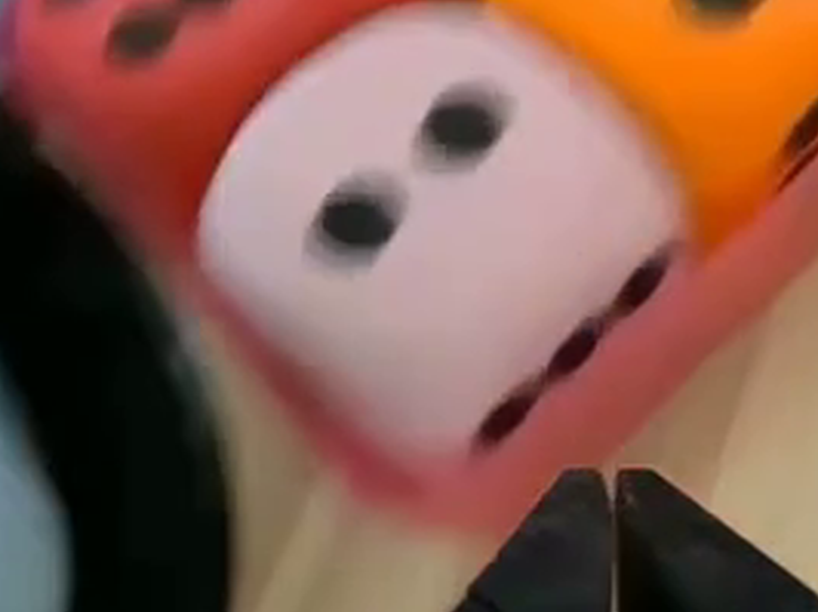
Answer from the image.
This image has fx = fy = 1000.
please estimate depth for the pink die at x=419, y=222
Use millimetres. 185 millimetres.
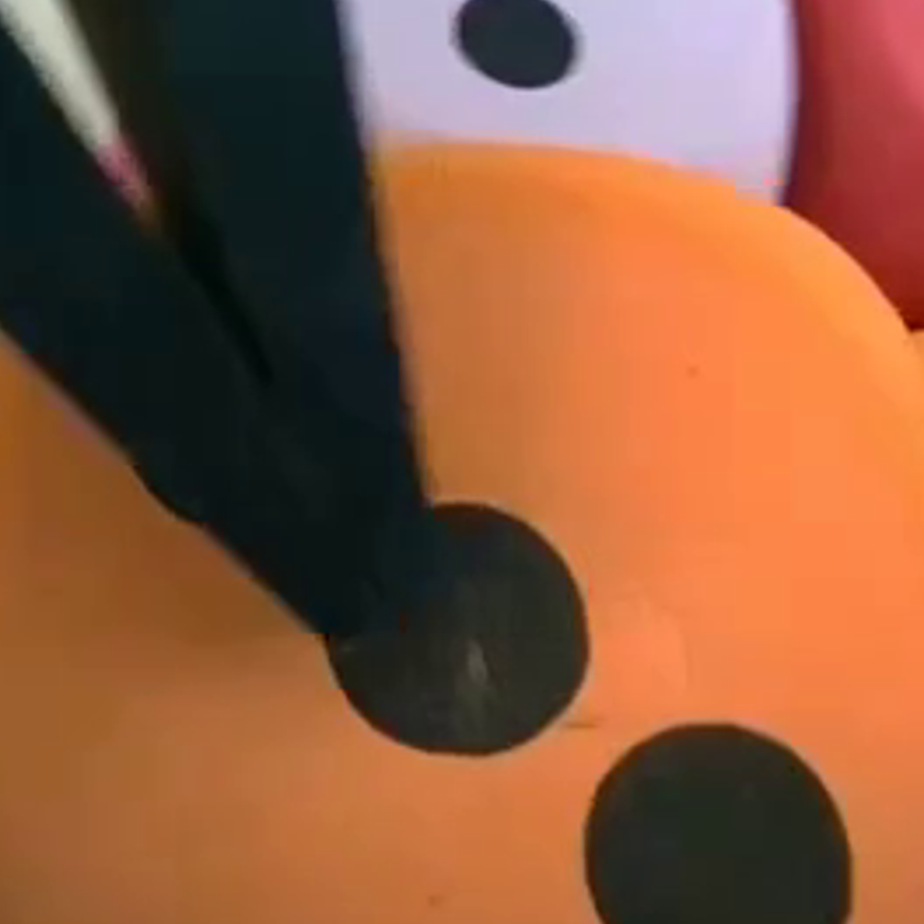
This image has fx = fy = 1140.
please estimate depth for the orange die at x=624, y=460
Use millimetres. 78 millimetres.
